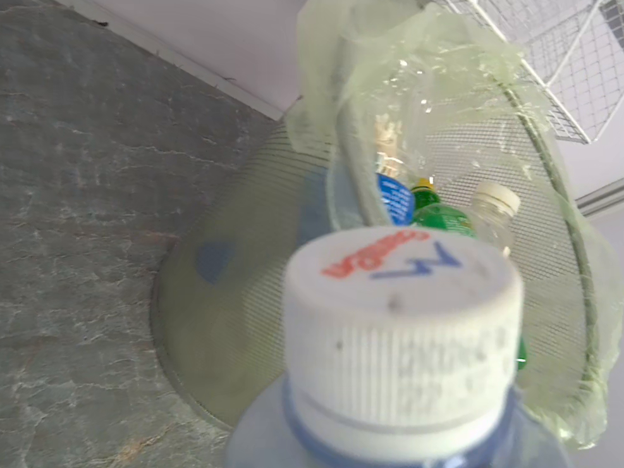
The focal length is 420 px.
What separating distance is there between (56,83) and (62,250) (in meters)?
0.144

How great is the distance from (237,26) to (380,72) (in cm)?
36.4

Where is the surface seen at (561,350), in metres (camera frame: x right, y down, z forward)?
(0.180, 0.079, 0.280)

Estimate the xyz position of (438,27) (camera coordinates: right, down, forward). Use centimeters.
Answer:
(7.4, -11.1, 24.4)

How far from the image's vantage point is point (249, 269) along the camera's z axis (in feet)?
0.925

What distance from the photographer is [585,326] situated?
0.283 metres

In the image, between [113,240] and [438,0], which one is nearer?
[438,0]

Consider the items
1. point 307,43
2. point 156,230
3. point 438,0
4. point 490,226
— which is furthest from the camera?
point 156,230

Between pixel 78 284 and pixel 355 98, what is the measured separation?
0.946 ft

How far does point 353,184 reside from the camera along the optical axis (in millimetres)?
169

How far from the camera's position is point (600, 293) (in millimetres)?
292

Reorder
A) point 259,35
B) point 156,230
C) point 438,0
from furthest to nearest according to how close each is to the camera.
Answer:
1. point 259,35
2. point 156,230
3. point 438,0

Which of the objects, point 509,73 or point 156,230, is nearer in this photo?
point 509,73

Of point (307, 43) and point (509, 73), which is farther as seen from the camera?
point (509, 73)

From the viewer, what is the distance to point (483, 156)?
0.358 metres

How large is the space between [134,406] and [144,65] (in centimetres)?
31.5

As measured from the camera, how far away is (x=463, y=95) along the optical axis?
0.320m

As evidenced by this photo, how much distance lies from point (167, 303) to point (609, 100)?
614 millimetres

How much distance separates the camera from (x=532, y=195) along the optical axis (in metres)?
0.345

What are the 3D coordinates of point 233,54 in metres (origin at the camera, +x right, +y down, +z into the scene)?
(-0.086, -0.193, 0.530)

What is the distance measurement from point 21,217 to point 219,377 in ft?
0.611

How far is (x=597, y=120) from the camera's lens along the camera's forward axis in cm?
58.7

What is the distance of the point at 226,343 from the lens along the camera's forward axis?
314mm
